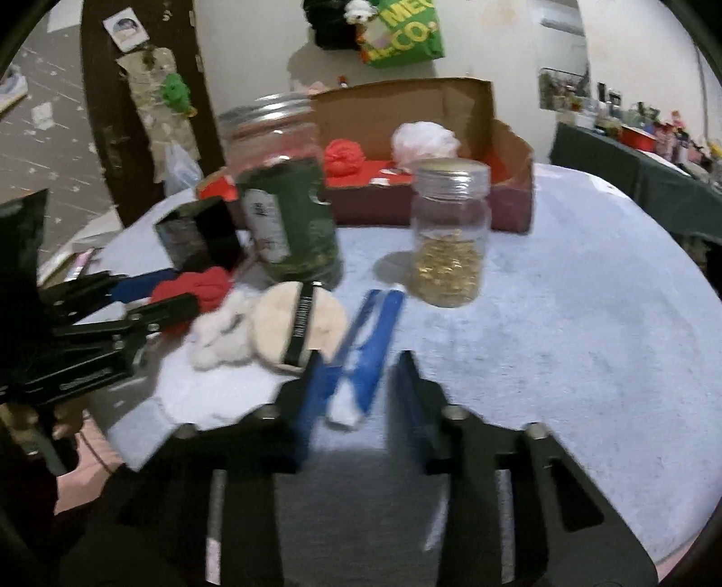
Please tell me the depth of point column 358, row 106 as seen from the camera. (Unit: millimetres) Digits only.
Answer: 397
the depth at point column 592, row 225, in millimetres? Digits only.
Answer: 200
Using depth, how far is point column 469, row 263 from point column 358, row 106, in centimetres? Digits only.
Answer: 39.2
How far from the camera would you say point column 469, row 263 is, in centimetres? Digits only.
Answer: 14.1
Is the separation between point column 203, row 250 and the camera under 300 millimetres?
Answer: yes
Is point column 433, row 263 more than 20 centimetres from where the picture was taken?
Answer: no
